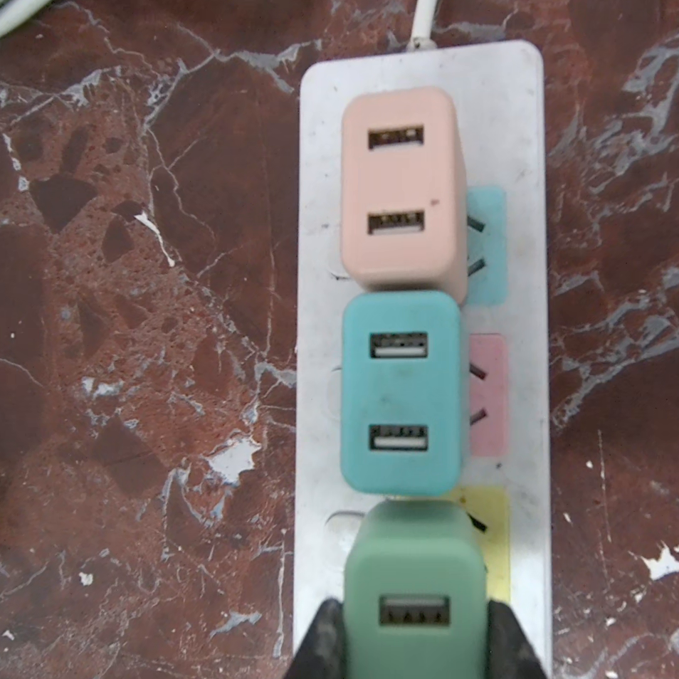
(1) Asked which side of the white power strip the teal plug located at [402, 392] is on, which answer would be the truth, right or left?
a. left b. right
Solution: a
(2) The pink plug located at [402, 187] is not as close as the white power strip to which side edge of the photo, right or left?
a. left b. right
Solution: b
